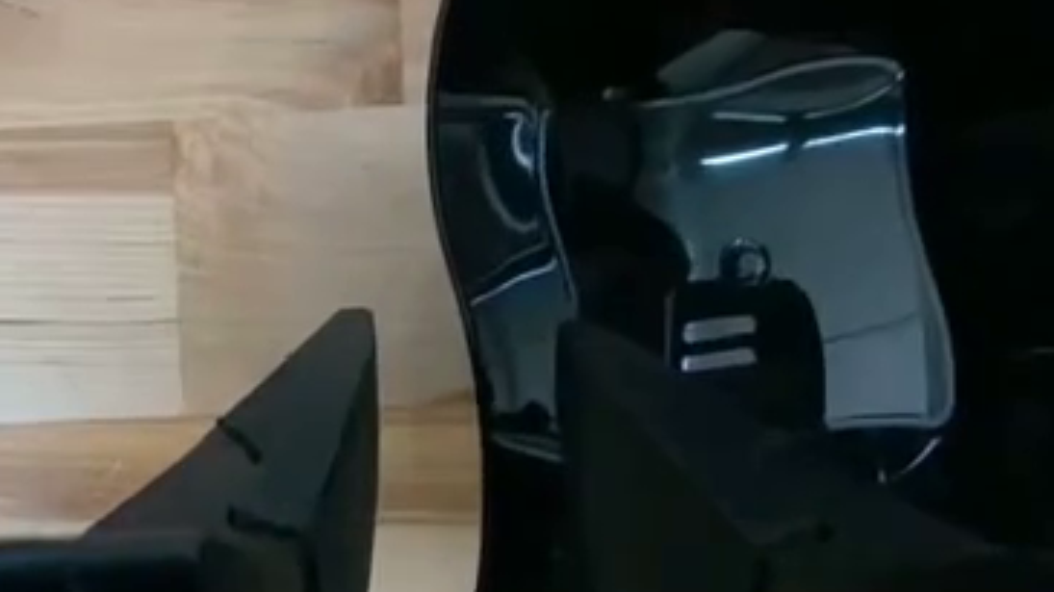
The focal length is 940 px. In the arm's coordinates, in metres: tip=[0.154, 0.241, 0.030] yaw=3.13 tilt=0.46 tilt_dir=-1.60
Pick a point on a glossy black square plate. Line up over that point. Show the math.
Glossy black square plate: pixel (847, 215)
Going straight down, the gripper lands at: (472, 352)
Gap right in the image ≈ 0.049 m
Gap up in the image ≈ 0.018 m
Image right, in the arm's axes = (cos(yaw), sin(yaw)) = (cos(3.13), sin(3.13)) = (-1.000, 0.012)
Image up, in the arm's axes = (-sin(yaw), cos(yaw)) = (-0.012, -1.000)
Move = gap right × image right + gap up × image up = 0.049 × (-1.000, 0.012) + 0.018 × (-0.012, -1.000) = (-0.049, -0.017) m
New position = tip + move = (0.154, 0.241) + (-0.049, -0.017) = (0.105, 0.224) m
Length of the move = √((-0.049)² + (-0.017)²) = 0.052 m
Lined up before moving (within 0.02 m)? 0.052 ≥ 0.02, so no
